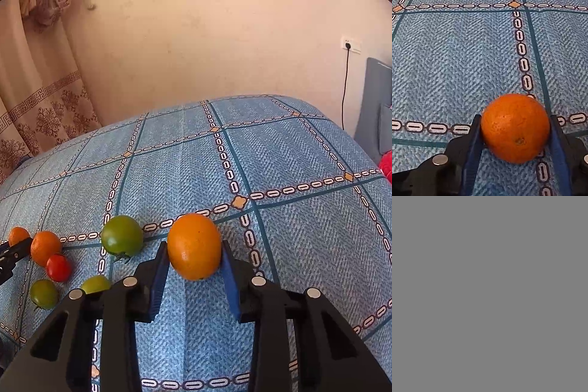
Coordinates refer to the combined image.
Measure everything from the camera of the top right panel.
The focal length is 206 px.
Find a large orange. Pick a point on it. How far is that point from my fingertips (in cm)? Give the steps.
Where the fingertips would meet: pixel (513, 123), depth ≈ 13.1 cm
Large orange: pixel (515, 130), depth ≈ 9.6 cm
Forward = object depth − fingertip depth = 9.6 − 13.1 = -3.5 cm
Right of the fingertips ≈ 0.1 cm
Down from the fingertips ≈ -0.6 cm
Distance = √(forward² + right² + down²) = √((-3.5)² + 0.1² + (-0.6)²) = 3.6 cm
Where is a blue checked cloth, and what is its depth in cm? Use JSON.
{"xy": [457, 58], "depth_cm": 15.7}
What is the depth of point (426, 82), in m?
0.140
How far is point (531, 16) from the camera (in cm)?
19.7
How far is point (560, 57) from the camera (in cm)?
16.4
